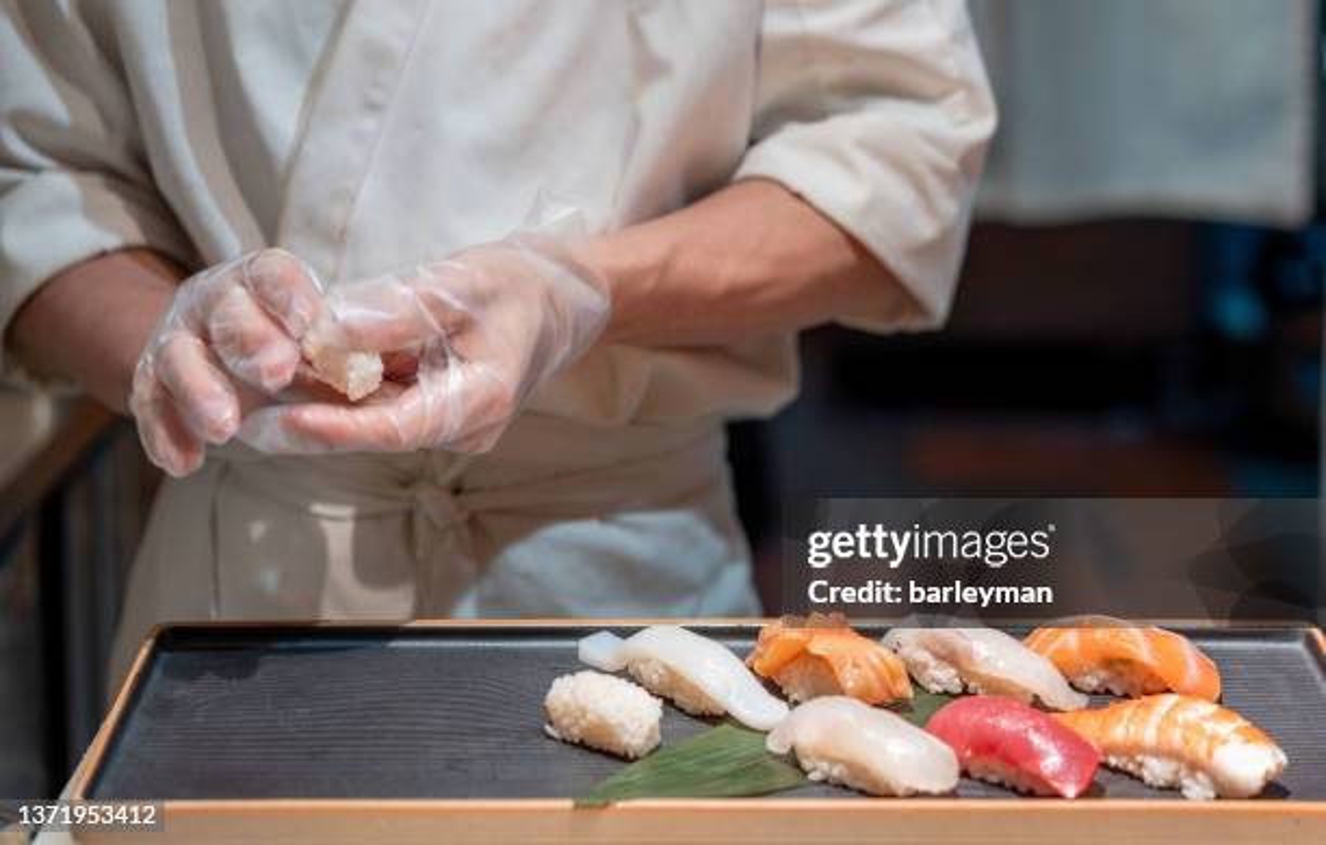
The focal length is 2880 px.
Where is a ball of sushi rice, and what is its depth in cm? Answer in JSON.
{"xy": [603, 713], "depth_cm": 109.7}
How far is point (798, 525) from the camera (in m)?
1.136
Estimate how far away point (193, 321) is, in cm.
121.7
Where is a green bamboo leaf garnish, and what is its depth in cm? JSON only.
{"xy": [700, 770], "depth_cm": 107.8}
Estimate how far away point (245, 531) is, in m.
1.447
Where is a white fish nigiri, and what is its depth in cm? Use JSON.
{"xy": [687, 672], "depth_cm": 113.9}
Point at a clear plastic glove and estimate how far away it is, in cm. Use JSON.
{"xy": [445, 352], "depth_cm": 120.8}
